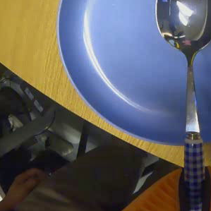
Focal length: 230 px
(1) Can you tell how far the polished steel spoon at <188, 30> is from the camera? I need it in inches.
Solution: 5.5 in
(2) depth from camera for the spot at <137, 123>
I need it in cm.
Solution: 20.0 cm
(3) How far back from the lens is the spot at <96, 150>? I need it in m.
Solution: 0.537 m
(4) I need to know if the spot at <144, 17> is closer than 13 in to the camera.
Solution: yes
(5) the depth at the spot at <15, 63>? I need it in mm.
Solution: 287 mm
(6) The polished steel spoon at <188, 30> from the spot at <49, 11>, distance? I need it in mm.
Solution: 160 mm
